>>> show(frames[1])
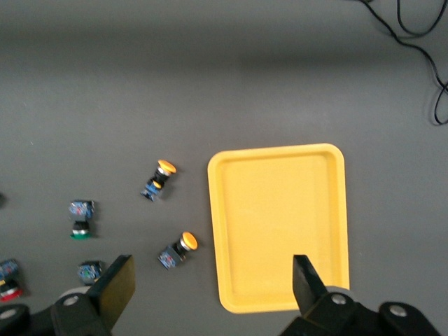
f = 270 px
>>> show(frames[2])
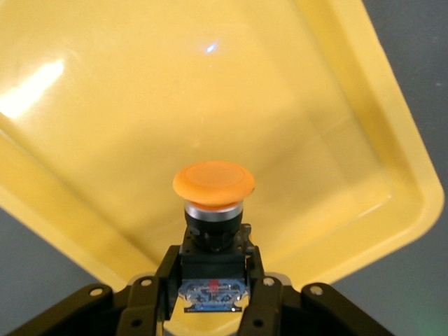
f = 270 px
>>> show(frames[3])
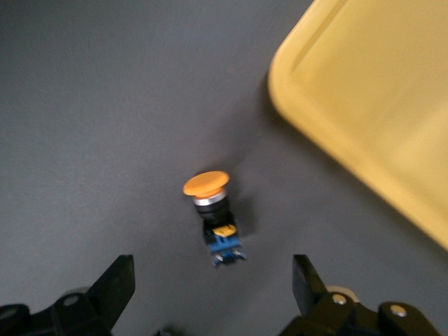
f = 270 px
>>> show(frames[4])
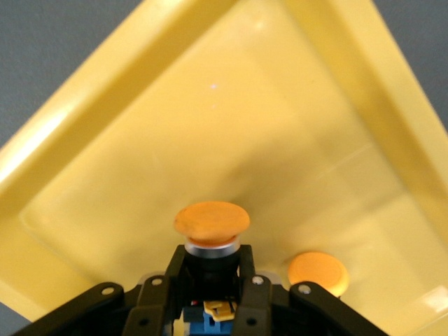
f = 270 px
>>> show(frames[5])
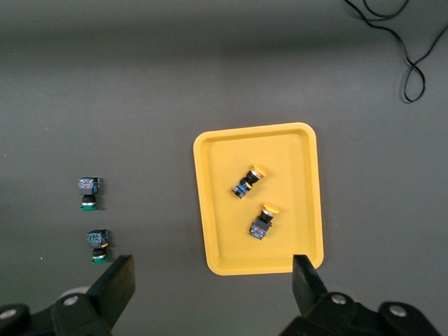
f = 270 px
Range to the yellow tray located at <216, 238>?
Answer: 642 millimeters
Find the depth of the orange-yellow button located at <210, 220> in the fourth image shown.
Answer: 139 millimeters
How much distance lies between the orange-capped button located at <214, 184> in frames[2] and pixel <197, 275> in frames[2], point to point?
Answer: 47 millimeters
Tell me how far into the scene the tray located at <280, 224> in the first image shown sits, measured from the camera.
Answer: 563 millimeters
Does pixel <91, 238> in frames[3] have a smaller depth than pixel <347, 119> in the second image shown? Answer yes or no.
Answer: no
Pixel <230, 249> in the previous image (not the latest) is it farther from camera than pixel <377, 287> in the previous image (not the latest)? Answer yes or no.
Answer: no
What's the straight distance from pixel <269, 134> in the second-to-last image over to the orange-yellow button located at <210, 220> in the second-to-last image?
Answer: 68 millimeters
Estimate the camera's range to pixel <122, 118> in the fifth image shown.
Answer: 637 millimeters
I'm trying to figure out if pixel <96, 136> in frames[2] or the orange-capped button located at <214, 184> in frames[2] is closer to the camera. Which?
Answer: the orange-capped button located at <214, 184> in frames[2]
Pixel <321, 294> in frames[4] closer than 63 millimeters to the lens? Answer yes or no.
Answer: no
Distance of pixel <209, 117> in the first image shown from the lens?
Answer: 550 millimeters
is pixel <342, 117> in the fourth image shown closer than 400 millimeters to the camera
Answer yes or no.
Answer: yes
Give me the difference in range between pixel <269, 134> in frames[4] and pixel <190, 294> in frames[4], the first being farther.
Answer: 31 millimeters
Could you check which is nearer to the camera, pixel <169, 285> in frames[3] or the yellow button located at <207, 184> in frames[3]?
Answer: the yellow button located at <207, 184> in frames[3]
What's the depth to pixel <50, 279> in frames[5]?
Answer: 703 millimeters
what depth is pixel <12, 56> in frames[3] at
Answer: 204 millimeters
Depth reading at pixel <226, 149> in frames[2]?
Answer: 209 millimeters
